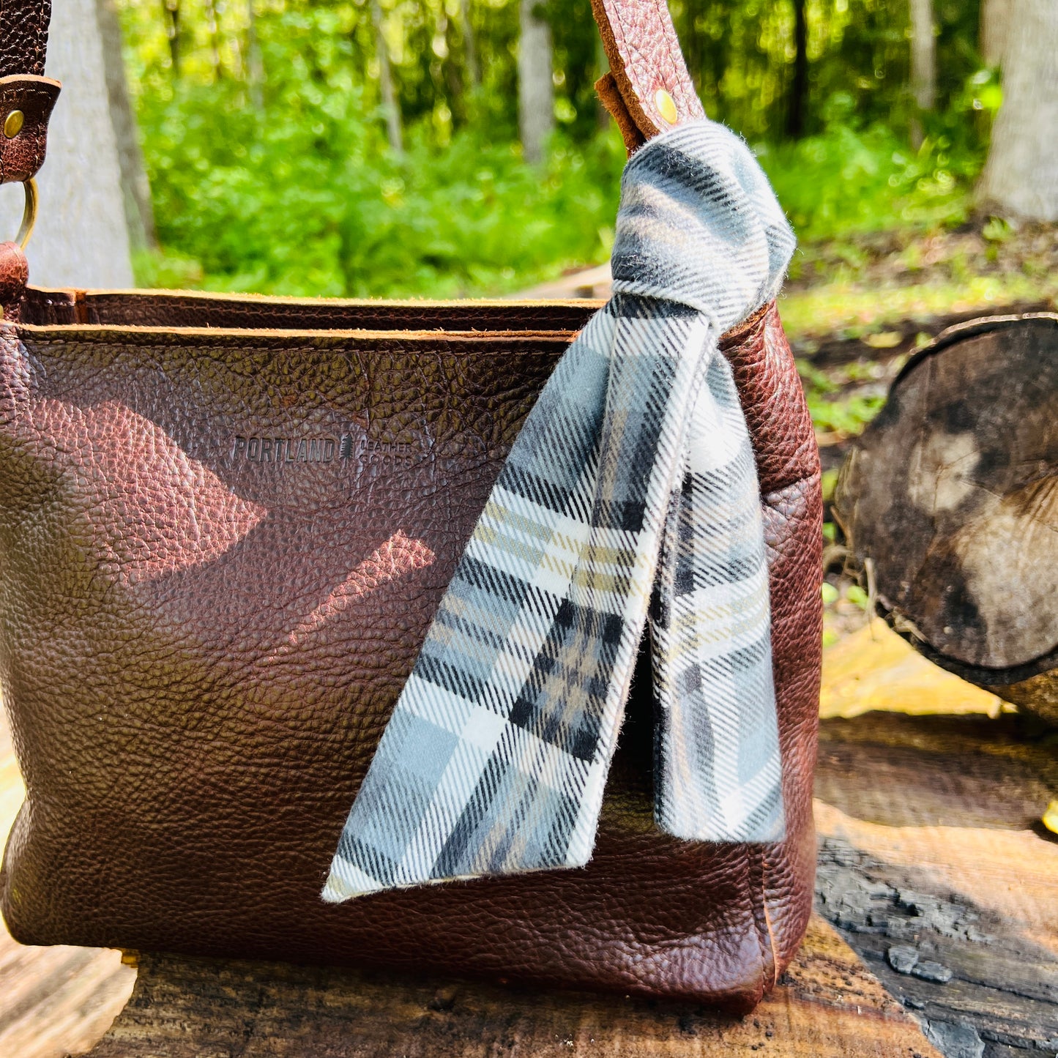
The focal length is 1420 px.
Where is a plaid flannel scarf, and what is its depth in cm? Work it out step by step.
Pixel: (603, 570)
Edges: (503, 872), (746, 147)
Apparent size = sqrt((746 - 503)**2 + (872 - 147)**2) = 765 px
Physical size ~ 21.9 cm
Depth = focal length * physical size / apparent size = 1420 * 21.9 / 765 = 40.7 cm
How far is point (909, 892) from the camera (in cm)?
50.2
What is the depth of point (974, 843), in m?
0.524
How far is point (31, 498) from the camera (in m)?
0.458
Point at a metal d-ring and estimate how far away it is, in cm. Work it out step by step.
Pixel: (28, 213)
Edges: (23, 249), (32, 180)
Apparent size = sqrt((32 - 23)**2 + (249 - 180)**2) = 70 px
Physical size ~ 2.4 cm
Depth = focal length * physical size / apparent size = 1420 * 2.4 / 70 = 48.7 cm
